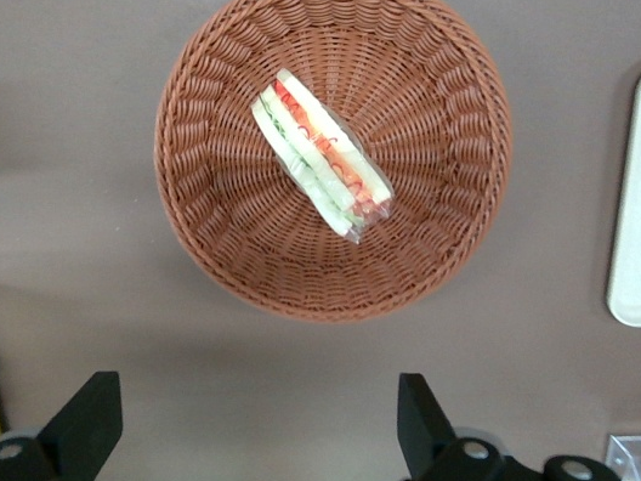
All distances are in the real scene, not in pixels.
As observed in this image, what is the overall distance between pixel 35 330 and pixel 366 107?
1.362 ft

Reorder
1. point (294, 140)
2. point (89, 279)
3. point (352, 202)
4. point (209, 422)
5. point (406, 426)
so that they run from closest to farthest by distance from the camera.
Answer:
point (406, 426), point (352, 202), point (294, 140), point (89, 279), point (209, 422)

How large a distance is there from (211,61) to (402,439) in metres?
0.325

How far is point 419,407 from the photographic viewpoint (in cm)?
12.5

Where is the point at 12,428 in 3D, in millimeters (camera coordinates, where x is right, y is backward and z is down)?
(-359, -534, 219)

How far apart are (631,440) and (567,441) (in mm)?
70

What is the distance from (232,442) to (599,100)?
519 mm

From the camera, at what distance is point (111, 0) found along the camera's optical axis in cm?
38.8

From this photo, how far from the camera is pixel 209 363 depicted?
1.680 feet

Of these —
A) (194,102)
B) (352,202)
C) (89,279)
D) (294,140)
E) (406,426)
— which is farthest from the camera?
(89,279)

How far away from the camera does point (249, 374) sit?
1.700ft

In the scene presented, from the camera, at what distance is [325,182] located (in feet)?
1.098

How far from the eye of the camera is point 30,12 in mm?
389

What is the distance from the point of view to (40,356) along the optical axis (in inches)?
19.83

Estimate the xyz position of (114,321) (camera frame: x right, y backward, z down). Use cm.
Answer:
(-21.9, -49.2, 8.6)

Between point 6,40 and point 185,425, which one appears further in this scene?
point 185,425

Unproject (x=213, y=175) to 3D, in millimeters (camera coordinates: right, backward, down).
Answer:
(-100, -431, -60)

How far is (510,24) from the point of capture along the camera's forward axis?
40.5 centimetres

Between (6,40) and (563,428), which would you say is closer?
(6,40)

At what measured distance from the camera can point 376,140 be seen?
419 millimetres

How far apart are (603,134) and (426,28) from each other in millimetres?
205

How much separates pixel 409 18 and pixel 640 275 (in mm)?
348
